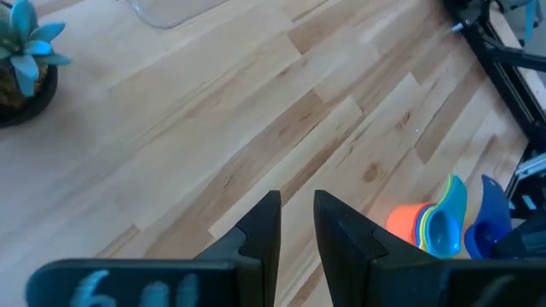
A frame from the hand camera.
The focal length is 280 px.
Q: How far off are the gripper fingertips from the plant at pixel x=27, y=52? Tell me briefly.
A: From the fingertips, the distance to the plant at pixel x=27, y=52 comes to 8.2 in.
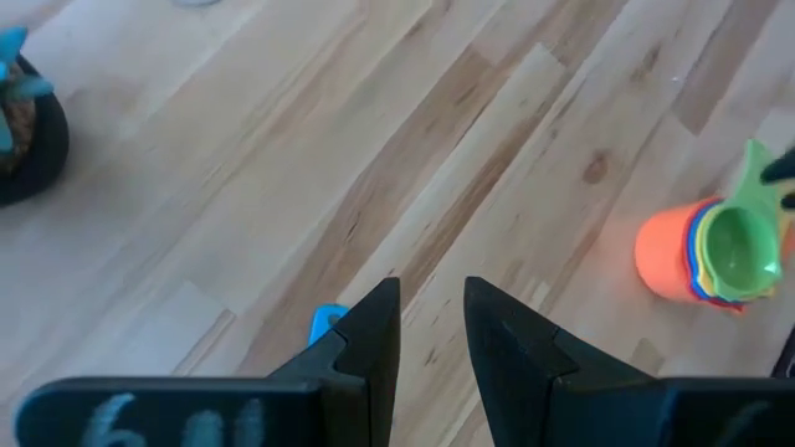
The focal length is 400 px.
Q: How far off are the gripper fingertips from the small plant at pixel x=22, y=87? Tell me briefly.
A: From the fingertips, the distance to the small plant at pixel x=22, y=87 comes to 8.6 in.
